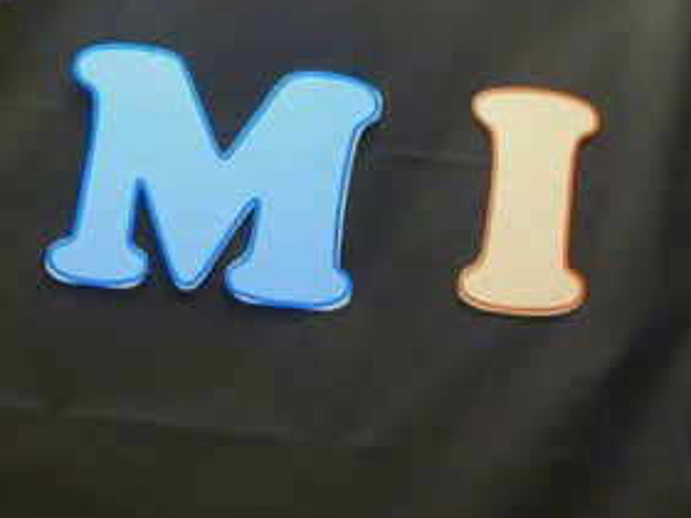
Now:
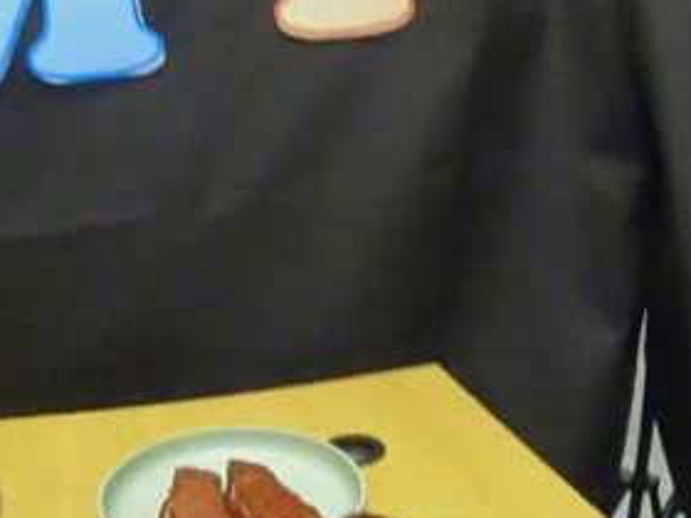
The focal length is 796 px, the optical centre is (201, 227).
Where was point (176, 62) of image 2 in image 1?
[358, 306]
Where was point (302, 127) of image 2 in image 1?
[453, 384]
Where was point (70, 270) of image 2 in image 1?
[212, 462]
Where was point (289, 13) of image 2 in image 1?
[472, 282]
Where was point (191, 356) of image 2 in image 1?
out of view
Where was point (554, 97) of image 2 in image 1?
[680, 388]
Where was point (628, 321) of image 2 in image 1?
out of view
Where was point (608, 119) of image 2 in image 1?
out of view
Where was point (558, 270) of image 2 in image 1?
out of view
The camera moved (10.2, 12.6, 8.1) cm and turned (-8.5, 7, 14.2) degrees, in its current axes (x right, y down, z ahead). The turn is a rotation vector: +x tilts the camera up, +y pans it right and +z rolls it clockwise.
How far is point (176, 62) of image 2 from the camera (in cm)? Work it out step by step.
Same point in image 1: (358, 306)
Lens distortion: too large to triangulate
Estimated depth ~ 82.6 cm
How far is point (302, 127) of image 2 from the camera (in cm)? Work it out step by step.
Same point in image 1: (453, 384)
Lens distortion: too large to triangulate
Estimated depth ~ 85.5 cm
